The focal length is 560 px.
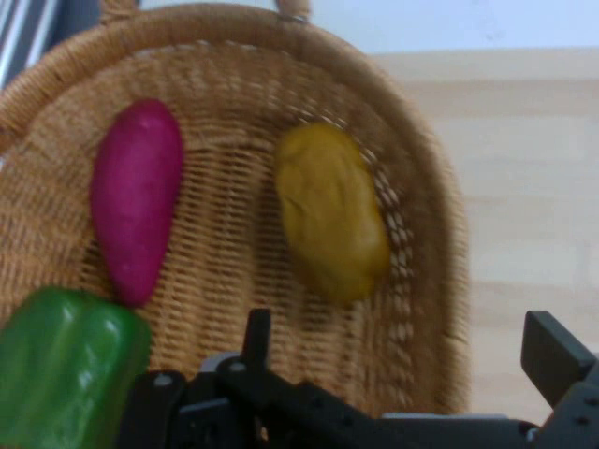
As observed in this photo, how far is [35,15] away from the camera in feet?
1.614

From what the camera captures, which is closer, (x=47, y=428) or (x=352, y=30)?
(x=47, y=428)

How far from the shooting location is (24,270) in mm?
325

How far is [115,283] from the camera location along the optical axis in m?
0.304

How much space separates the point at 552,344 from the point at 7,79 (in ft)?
1.524

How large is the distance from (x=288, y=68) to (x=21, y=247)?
0.182m

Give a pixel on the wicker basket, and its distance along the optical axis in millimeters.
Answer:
(421, 235), 265 millimeters

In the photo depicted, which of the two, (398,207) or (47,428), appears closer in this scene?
(47,428)

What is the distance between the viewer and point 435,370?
0.786ft

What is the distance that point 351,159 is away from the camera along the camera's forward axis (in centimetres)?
26.9

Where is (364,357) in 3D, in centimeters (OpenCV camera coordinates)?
(3.4, 7.0, 29.5)

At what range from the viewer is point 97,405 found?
0.848 feet

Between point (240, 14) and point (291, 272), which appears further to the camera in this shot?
point (291, 272)

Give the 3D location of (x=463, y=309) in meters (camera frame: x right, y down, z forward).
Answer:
(0.067, 0.035, 0.232)

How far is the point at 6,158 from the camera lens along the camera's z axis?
1.013ft

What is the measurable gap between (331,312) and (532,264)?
11.0 cm

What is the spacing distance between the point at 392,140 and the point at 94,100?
0.170 metres

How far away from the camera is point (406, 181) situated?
27.7cm
